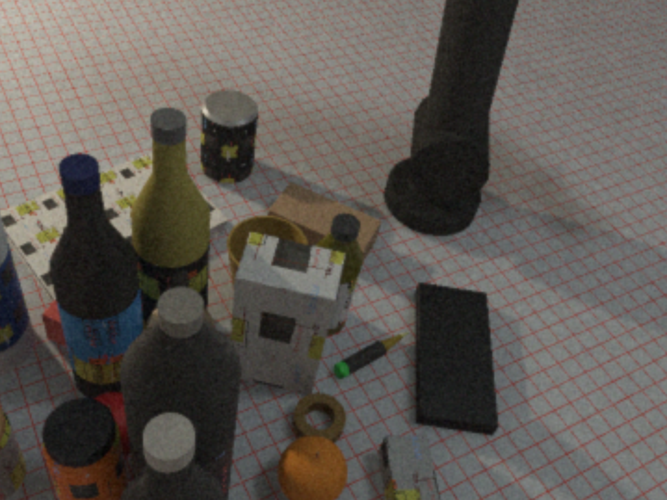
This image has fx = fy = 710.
**From the camera's point of view, is the bottle located at (184, 381) or the box located at (454, 359) farther away?**
The box

**How far is the bottle located at (184, 381) to the box located at (454, 359)?**
0.419m

**Figure out whether the point at (643, 259) or the point at (467, 376) is nearer the camera.**
The point at (467, 376)

**Please determine how far apart the point at (467, 376) and the point at (666, 214) are.**
0.486m

